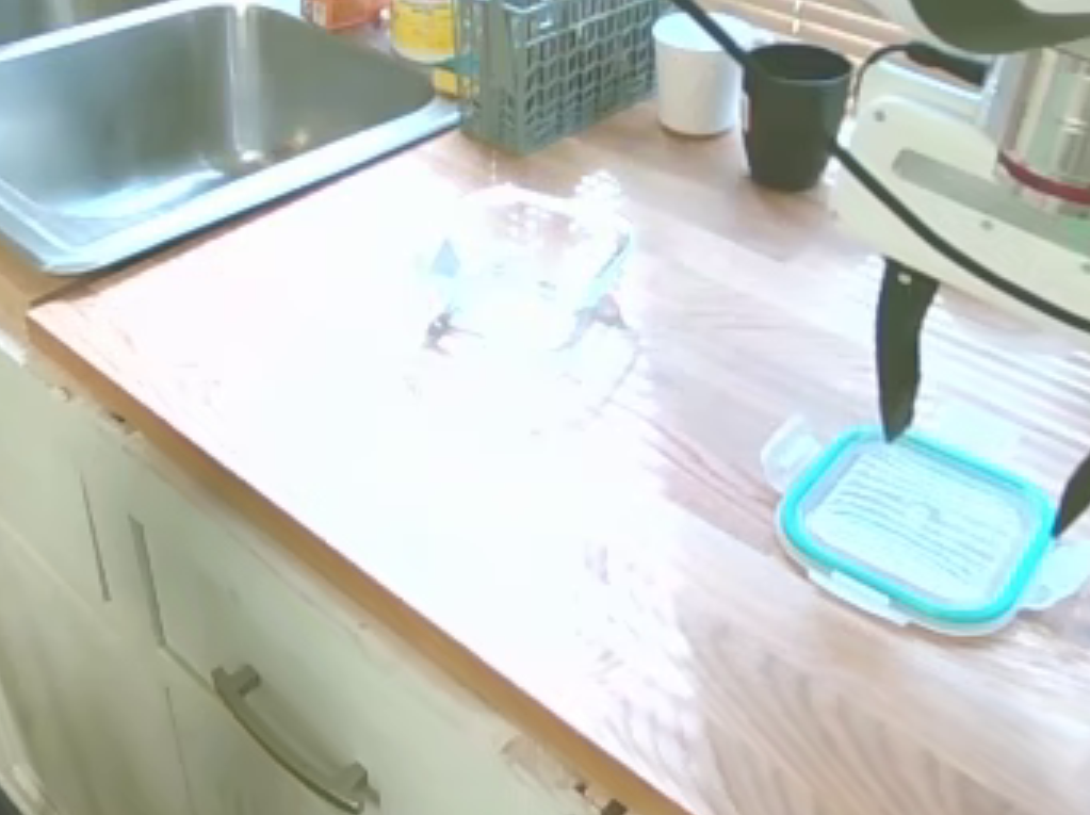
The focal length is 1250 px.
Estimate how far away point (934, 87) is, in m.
0.54
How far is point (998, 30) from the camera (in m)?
0.40
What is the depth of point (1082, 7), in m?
0.40
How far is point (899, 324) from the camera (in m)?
0.58
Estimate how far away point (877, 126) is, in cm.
54.9
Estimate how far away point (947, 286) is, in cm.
57.0
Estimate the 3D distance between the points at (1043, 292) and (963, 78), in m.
0.10
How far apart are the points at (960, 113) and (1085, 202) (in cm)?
6.5
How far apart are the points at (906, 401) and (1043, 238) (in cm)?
11.8
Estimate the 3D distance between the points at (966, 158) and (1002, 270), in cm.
4.9
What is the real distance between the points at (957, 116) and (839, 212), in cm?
7.7
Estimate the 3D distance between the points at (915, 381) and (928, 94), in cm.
14.1
